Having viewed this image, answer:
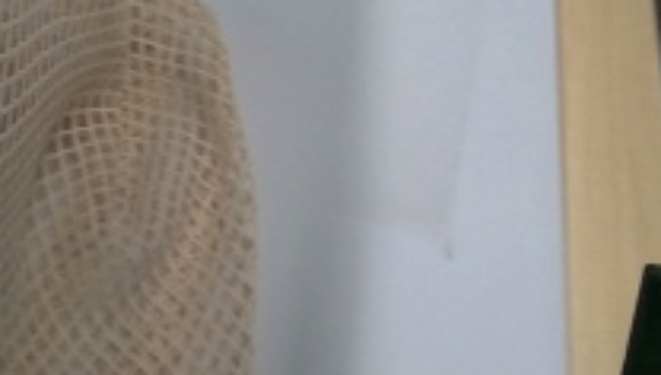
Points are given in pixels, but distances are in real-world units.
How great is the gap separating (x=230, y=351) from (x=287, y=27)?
128 millimetres

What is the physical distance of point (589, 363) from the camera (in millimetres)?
237

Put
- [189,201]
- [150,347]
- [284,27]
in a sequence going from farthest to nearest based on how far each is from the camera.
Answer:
[284,27] > [189,201] > [150,347]

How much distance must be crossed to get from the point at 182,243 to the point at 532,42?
0.154 m

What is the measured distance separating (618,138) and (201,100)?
0.524 ft

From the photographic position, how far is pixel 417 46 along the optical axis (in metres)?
0.271

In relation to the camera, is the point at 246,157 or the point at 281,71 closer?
the point at 246,157

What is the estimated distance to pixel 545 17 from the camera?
28.5 centimetres

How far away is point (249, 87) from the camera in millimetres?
250

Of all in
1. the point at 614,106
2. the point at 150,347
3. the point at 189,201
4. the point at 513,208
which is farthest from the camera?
the point at 614,106

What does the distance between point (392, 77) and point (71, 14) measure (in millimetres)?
117

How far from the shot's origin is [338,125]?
24.9 cm

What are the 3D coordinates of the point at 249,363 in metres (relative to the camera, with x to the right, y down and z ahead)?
(-0.024, 0.052, 0.201)

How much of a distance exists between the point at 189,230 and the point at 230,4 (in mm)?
99

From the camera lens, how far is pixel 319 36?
0.876 feet

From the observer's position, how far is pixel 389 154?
246 millimetres

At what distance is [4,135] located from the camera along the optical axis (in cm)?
17.4

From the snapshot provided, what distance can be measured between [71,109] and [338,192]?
91 mm

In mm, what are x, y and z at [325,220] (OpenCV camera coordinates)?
(-2, 11, 230)

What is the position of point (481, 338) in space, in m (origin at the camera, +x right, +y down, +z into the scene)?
(0.045, 0.047, 0.219)

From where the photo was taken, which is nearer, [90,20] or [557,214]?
[90,20]

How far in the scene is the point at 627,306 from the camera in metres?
0.250
